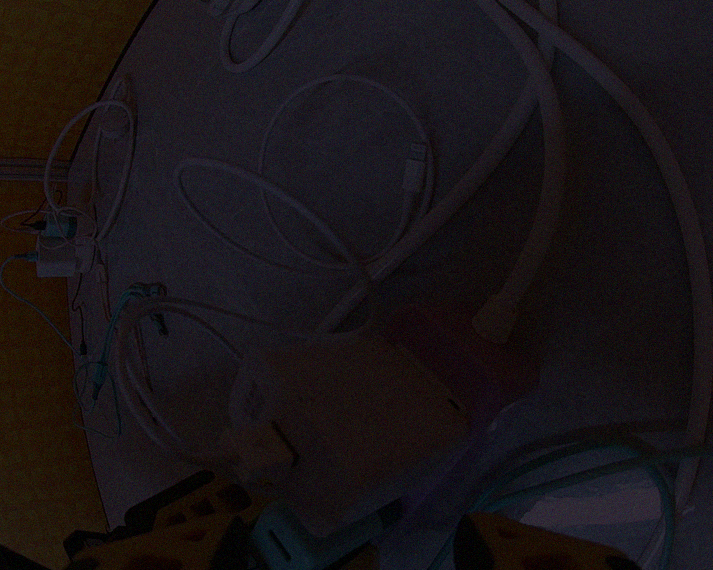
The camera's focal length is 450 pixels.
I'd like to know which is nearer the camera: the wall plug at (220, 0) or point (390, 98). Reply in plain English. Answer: Should be point (390, 98).
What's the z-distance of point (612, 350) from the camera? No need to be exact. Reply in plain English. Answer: About 12 cm from the camera.
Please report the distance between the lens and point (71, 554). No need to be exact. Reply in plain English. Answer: Its depth is about 12 cm.
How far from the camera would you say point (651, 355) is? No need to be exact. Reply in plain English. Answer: Maybe 11 cm.
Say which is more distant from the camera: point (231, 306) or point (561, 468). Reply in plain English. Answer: Point (231, 306) is further away.
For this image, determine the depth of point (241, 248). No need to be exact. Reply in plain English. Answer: 25 cm from the camera.
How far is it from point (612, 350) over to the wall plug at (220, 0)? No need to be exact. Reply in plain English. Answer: Roughly 30 cm in a straight line.
